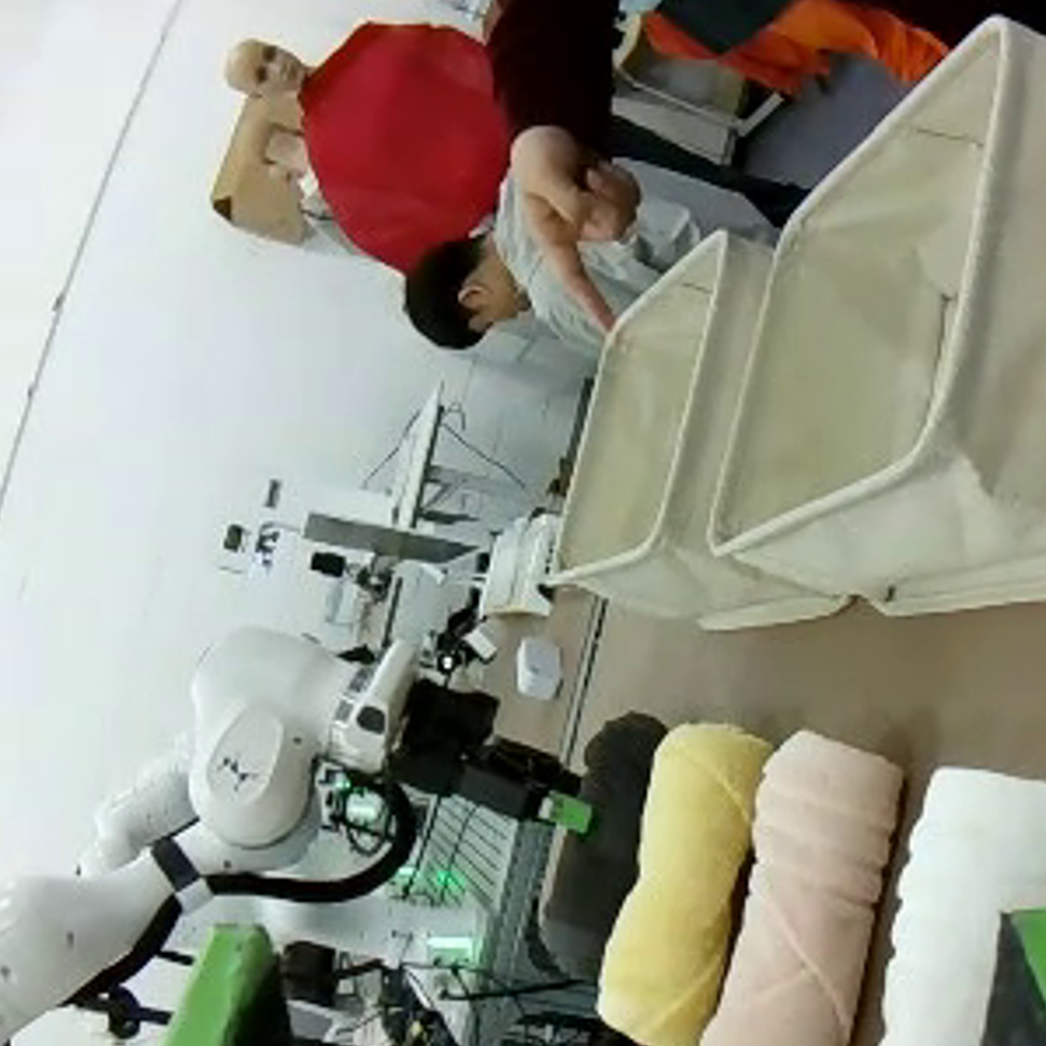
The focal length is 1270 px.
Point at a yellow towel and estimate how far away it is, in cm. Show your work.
Location: (666, 960)
Opposite edges: (644, 1043), (724, 724)
Span in pixels = √((724 - 644)² + (1043 - 724)²) = 329 px
Real span ≈ 21.4 cm
Distance = focal length · real span / span in pixels = 1270 · 21.4 / 329 = 82.6 cm
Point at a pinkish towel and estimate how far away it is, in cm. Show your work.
Location: (827, 802)
Opposite edges: (744, 929), (864, 955)
Span in pixels = √((864 - 744)² + (955 - 929)²) = 123 px
Real span ≈ 6.4 cm
Distance = focal length · real span / span in pixels = 1270 · 6.4 / 123 = 66.1 cm
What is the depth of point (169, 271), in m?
4.935
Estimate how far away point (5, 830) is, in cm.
462.6
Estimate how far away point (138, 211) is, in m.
4.886
